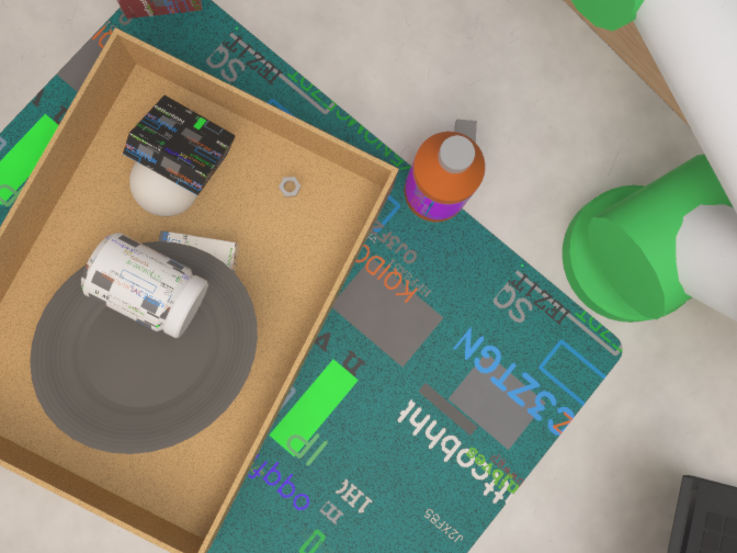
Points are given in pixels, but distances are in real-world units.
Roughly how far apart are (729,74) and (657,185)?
150 millimetres

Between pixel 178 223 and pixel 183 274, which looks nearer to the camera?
pixel 183 274

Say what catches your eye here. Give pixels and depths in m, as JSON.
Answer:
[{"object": "box", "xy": [179, 144], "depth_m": 0.713}, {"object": "plate", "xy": [140, 367], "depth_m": 0.712}, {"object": "bottle", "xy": [444, 176], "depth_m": 0.688}, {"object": "jar", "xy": [143, 284], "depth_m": 0.671}]

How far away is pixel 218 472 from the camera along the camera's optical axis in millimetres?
761

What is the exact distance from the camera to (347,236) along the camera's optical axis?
0.796 metres

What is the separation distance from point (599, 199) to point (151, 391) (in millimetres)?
470

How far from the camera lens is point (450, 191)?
2.294 feet

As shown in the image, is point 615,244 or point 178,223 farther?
point 178,223

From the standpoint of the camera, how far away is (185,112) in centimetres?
74.4

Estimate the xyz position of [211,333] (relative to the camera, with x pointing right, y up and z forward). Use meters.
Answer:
(-0.146, -0.053, 0.725)

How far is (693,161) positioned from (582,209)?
130 millimetres

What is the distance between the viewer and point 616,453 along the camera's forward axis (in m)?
0.786

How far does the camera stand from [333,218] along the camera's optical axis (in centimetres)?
79.8

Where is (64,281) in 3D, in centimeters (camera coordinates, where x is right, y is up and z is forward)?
(-30.4, -0.5, 77.7)

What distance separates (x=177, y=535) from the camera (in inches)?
28.39

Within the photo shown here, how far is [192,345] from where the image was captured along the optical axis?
720mm

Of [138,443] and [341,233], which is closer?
[138,443]

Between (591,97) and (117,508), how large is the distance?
628 mm
